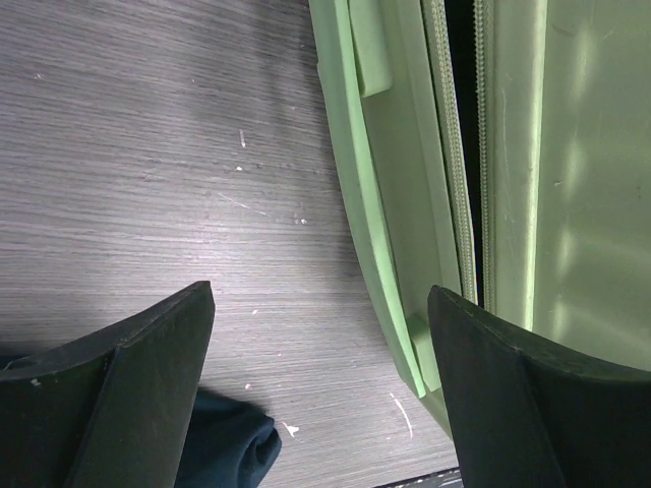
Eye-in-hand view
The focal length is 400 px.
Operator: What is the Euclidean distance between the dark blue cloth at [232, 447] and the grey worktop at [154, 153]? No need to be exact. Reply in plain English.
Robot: About 20 centimeters apart.
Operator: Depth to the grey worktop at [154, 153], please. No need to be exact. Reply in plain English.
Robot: Its depth is about 22 centimeters.
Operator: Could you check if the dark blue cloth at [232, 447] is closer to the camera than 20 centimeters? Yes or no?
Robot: No.
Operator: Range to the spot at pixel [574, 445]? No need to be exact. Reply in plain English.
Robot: Somewhere near 6 centimeters.
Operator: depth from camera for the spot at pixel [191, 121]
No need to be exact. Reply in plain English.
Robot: About 22 centimeters from the camera.
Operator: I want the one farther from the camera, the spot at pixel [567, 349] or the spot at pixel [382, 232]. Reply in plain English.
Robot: The spot at pixel [382, 232] is further.
